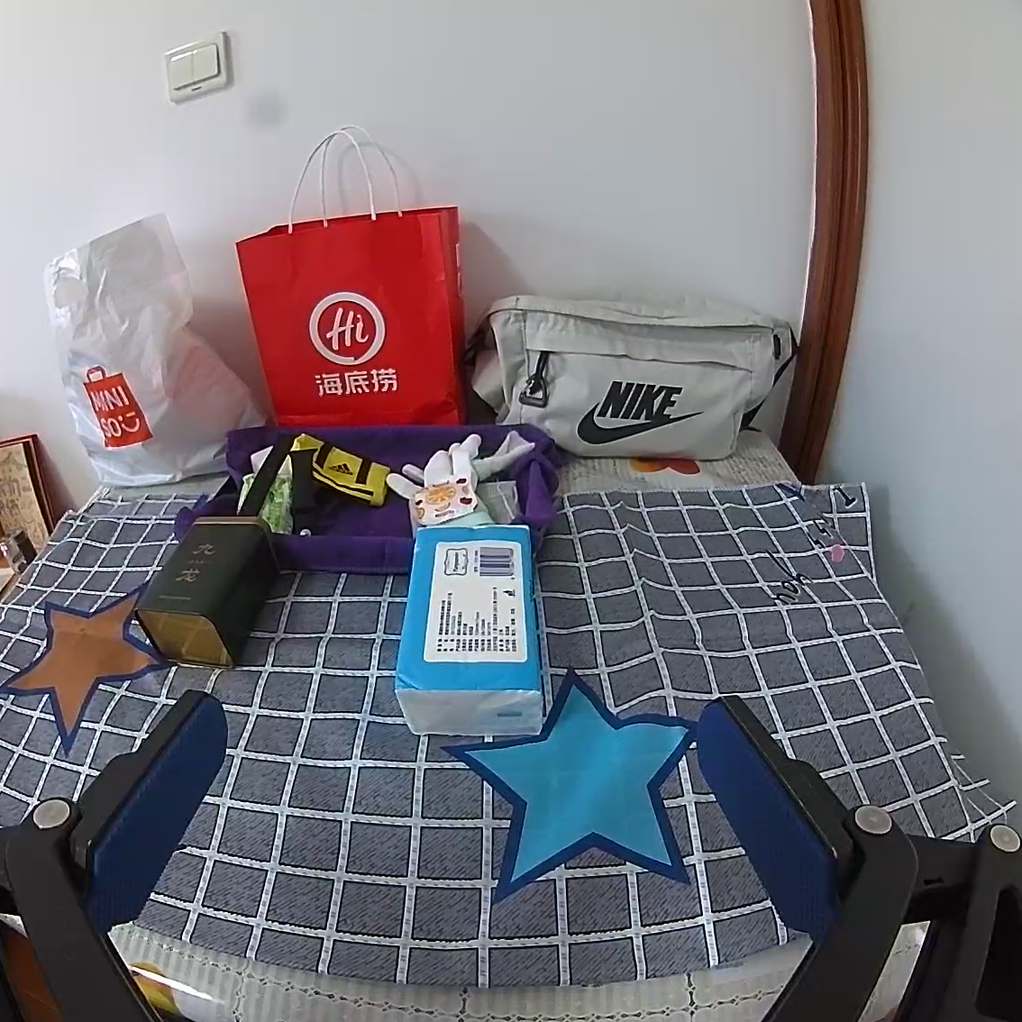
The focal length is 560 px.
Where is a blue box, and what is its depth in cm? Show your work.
Position in the image: (469, 658)
Edge pixels: (402, 633), (537, 629)
Size in pixels = √((537 - 402)² + (633 - 629)²) = 135 px
Actual size ≈ 8.7 cm
Depth = focal length · actual size / size in pixels = 560 · 8.7 / 135 = 36.1 cm
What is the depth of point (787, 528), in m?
0.502
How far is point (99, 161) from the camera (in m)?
0.513
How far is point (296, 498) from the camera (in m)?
0.522
